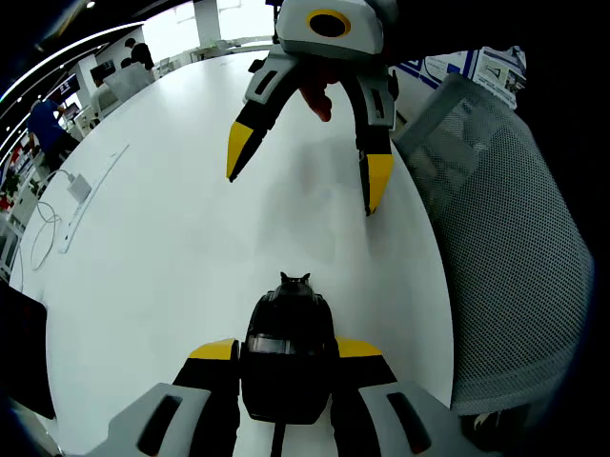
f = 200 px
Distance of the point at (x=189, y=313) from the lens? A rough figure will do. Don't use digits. sixteen centimetres
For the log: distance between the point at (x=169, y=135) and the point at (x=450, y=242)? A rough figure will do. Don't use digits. fifty-three centimetres
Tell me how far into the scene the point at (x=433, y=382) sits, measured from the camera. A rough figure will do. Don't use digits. thirteen centimetres
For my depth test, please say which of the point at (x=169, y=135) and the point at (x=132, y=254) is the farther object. the point at (x=169, y=135)
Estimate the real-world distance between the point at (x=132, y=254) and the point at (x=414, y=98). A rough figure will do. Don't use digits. two hundred forty-four centimetres
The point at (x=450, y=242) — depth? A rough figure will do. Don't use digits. twenty-one centimetres
